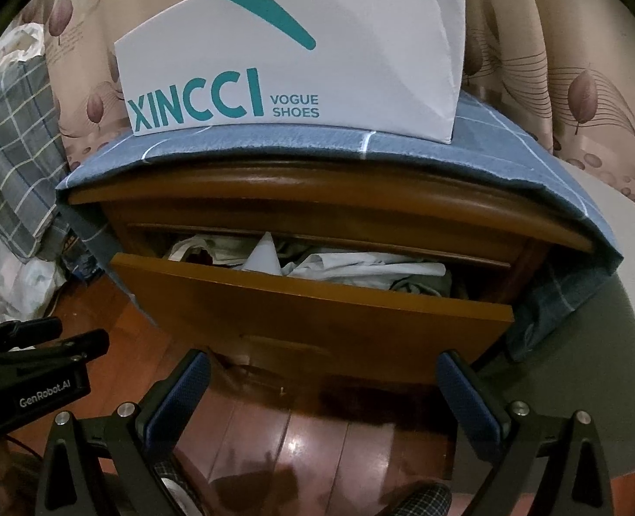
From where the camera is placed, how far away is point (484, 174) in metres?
0.098

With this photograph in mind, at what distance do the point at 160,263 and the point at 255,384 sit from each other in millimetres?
390

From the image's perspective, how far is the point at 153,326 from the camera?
60.4cm

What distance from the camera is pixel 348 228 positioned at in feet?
0.639

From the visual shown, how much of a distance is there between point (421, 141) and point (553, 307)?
0.566 feet

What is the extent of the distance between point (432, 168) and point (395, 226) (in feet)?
0.211

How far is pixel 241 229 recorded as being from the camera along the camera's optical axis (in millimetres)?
219

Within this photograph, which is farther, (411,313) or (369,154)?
(411,313)

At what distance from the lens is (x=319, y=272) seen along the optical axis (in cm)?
18.6

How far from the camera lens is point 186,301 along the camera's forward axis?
0.234 meters

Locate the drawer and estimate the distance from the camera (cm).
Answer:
[325,321], 20.3 cm

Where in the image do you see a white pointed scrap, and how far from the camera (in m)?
(265, 252), 0.208 m

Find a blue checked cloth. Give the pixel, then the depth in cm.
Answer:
(412,157), 10.4 cm

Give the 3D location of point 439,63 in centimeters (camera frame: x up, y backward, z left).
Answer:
(10.7, -10.7, -6.5)

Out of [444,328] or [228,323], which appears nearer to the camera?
[444,328]

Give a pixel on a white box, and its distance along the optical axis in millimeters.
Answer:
(303,52), 125 millimeters

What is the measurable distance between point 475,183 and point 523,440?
0.119m

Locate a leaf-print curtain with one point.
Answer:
[607,87]

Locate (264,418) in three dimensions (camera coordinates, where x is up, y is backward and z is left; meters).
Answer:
(-0.314, -0.454, 0.106)

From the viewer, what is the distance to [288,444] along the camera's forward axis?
0.417 m

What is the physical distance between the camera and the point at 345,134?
12.0 cm

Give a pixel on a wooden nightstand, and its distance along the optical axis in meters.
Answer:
[325, 187], 0.135 meters

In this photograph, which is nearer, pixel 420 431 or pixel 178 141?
pixel 178 141
